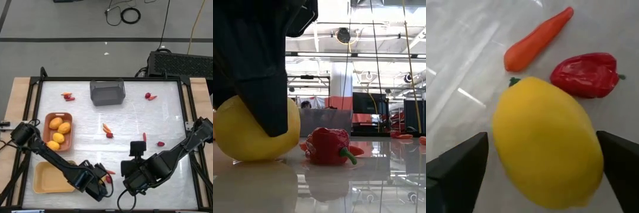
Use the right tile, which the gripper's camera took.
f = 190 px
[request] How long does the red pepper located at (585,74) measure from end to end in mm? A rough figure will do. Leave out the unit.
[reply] 38
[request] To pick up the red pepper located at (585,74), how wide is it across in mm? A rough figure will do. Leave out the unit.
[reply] 25
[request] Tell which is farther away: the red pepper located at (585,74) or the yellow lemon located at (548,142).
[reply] red pepper
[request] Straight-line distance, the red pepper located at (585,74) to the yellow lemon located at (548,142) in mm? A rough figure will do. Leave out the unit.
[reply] 48
